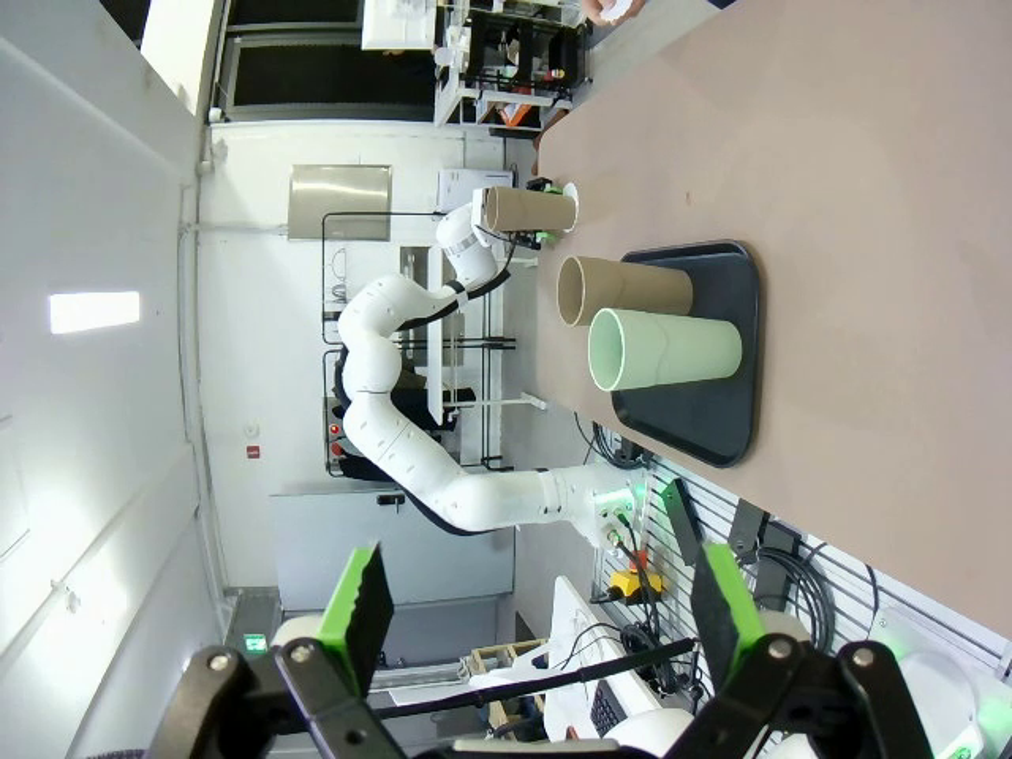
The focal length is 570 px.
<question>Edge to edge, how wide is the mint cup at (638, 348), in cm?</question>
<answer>7.2 centimeters, roughly.</answer>
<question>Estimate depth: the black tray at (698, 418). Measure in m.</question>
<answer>The camera is 0.694 meters from the black tray at (698, 418).</answer>
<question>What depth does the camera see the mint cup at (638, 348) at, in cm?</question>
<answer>It's roughly 55.0 centimeters from the lens.</answer>
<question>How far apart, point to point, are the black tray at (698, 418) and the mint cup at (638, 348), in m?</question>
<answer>I'd say 0.199 meters.</answer>
